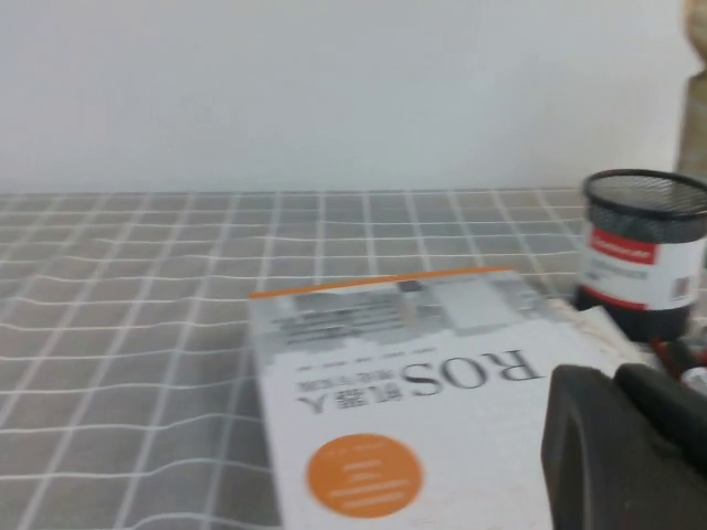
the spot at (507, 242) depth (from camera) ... 60.5 centimeters
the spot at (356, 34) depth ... 68.3 centimeters
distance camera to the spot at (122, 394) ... 42.6 centimeters
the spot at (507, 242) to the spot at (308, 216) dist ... 19.9 centimeters
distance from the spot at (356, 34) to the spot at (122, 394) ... 43.7 centimeters
